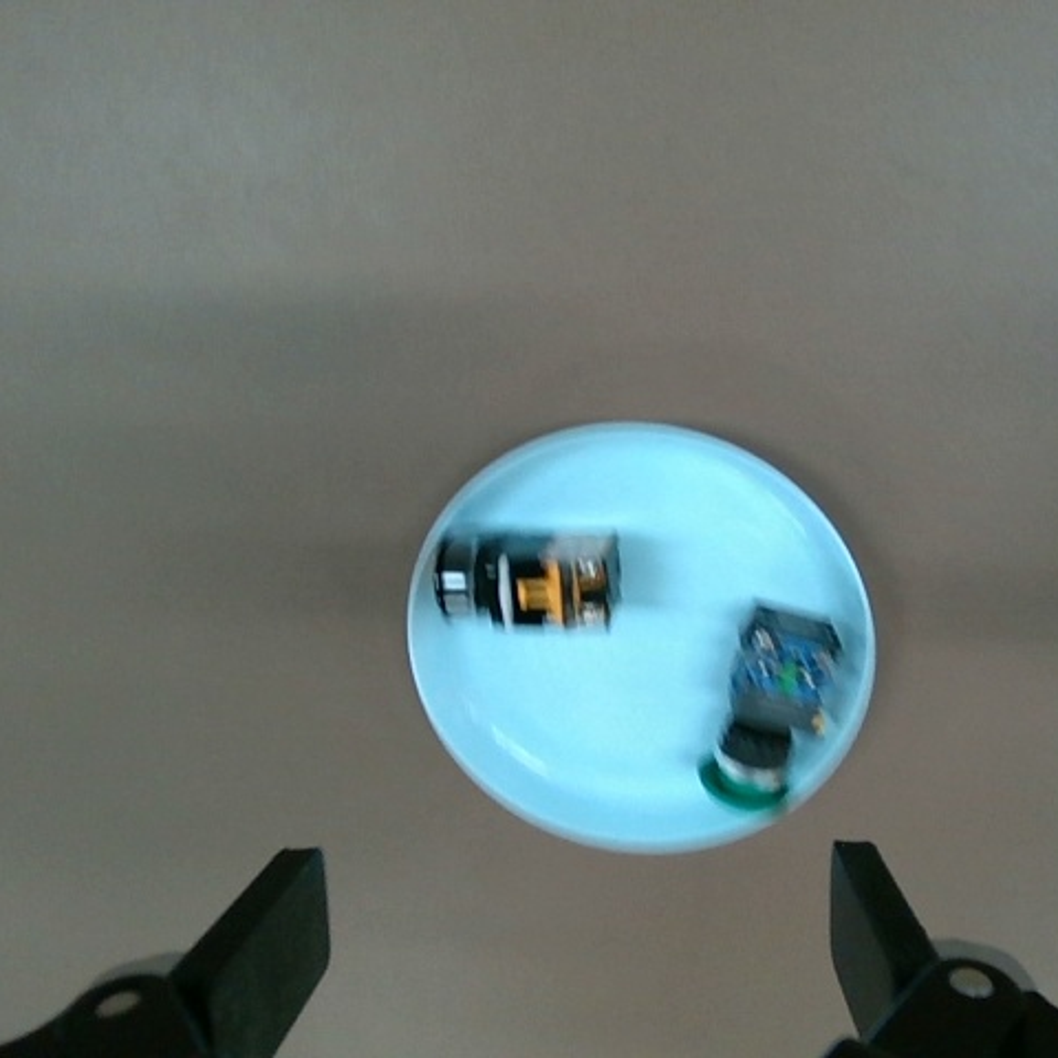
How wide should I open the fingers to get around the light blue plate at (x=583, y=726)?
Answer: 183 mm
